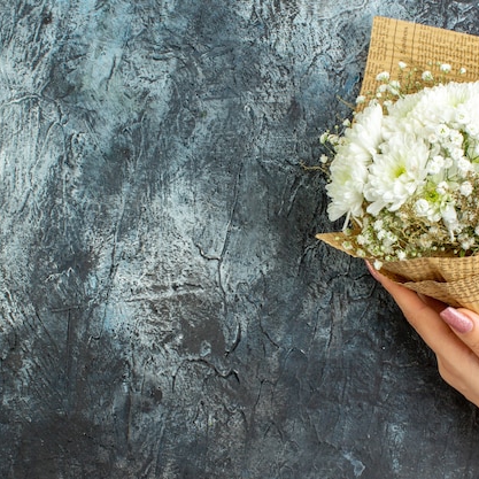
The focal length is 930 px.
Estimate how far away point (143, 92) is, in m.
0.603
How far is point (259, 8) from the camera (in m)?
0.605
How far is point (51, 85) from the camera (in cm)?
60.0
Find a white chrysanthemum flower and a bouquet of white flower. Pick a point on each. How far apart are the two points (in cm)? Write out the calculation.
White chrysanthemum flower: at (354, 163), depth ≈ 49.1 cm
Bouquet of white flower: at (453, 179), depth ≈ 48.1 cm
Gap in the image plane ≈ 5.1 cm
Depth gap = 49.1 - 48.1 = 1.0 cm
Straight-line distance = sqrt(gap in the image plane^2 + depth gap^2) = sqrt(5.1^2 + 1.0^2) = 5.2 cm
